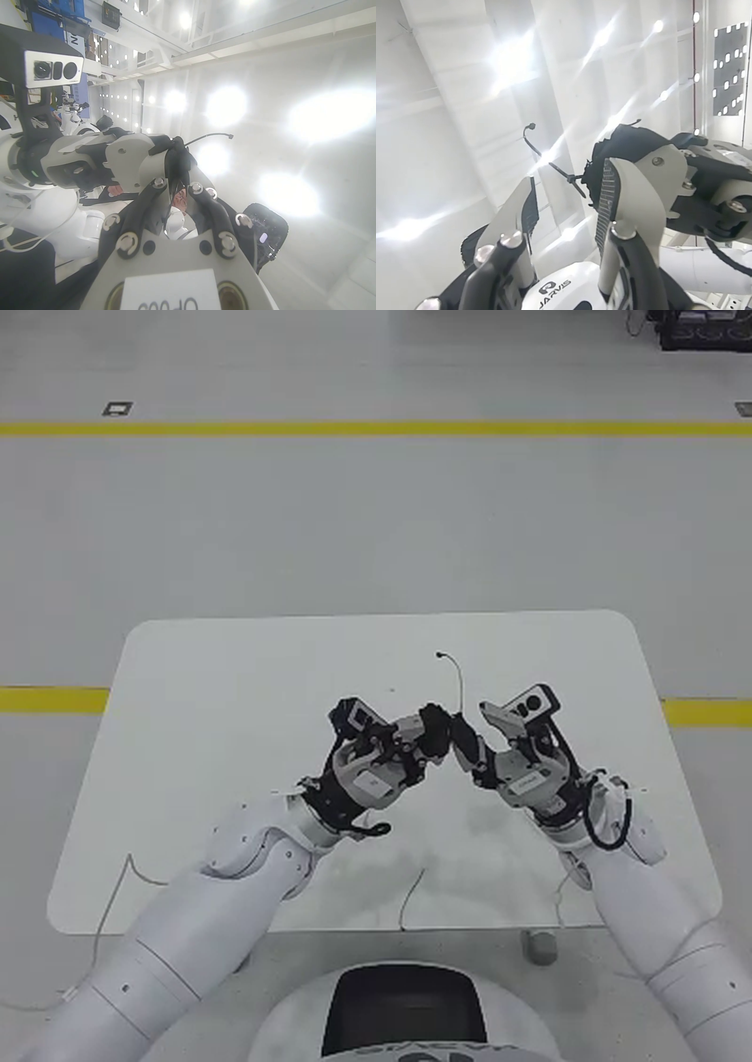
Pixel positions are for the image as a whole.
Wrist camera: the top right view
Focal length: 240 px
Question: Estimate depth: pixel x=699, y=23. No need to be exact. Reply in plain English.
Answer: The camera is separated from pixel x=699, y=23 by 223 inches.

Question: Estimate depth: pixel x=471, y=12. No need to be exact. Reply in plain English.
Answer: The camera is separated from pixel x=471, y=12 by 98 inches.

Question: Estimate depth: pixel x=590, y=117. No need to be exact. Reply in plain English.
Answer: The camera is separated from pixel x=590, y=117 by 159 inches.

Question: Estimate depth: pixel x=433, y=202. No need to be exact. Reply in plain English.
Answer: The camera is separated from pixel x=433, y=202 by 101 inches.

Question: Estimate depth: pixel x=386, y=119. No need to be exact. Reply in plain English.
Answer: The camera is separated from pixel x=386, y=119 by 89 inches.

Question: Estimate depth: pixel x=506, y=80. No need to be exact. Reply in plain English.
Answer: The camera is separated from pixel x=506, y=80 by 112 inches.

